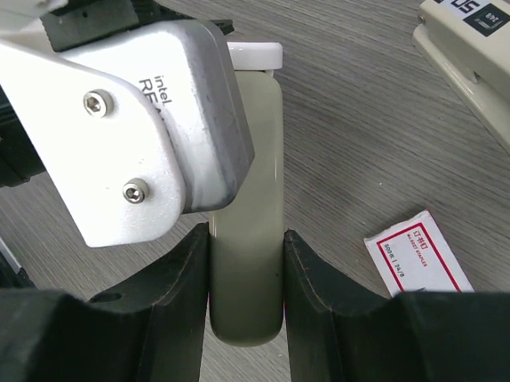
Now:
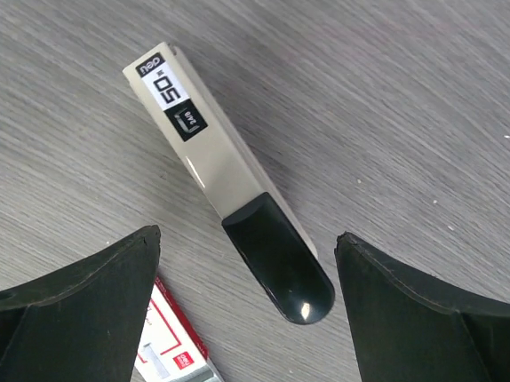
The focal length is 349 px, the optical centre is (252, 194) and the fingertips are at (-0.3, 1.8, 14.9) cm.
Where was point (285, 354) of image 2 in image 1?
out of view
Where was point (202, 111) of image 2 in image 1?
[504, 9]
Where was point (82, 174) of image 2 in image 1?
[362, 122]
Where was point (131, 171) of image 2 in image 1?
[408, 116]
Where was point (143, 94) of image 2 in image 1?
[441, 13]
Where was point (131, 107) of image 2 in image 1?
[411, 61]
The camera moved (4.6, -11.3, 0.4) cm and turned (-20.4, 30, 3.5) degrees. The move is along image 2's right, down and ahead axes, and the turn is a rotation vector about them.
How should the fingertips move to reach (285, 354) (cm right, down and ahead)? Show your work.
Match in image 1: out of view, so can't triangulate
Depth ≈ 23.0 cm
Right of the camera ≈ 2.2 cm
Down from the camera ≈ 10.7 cm
Offset = (right, down, depth) - fingertips = (2.2, 10.7, 23.0) - (-0.3, 1.8, 14.9) = (2.5, 8.9, 8.1) cm
Between the fingers? no
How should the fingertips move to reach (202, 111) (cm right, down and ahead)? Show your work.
Match in image 1: (504, 9)
Lens distortion: small
Corrected for the turn = (504, 9) rotated by (20.4, -30, -3.5) degrees = (304, -138)
Parallax in y = -138 - 111 = -249 px
Pixels from centre = -138 - 194 = -332 px
Depth = (focal length · move down - pixels from centre · move ahead) / parallax = (349 · (-11.3) - (-332) · 0.4) / (-249) = (-3943.7 - (-132.8)) / (-249) = -3810.9 / (-249) = 15.3 cm
Right of the camera = (x - centre x) · depth / focal length = (202 - 252) · 15.3 / 349 = -2.2 cm
Down from the camera = (y - centre y) · depth / focal length = (111 - 194) · 15.3 / 349 = -3.6 cm
Offset = (right, down, depth) - fingertips = (-2.2, -3.6, 15.3) - (-0.3, 1.8, 14.9) = (-1.9, -5.4, 0.4) cm
Between the fingers? no
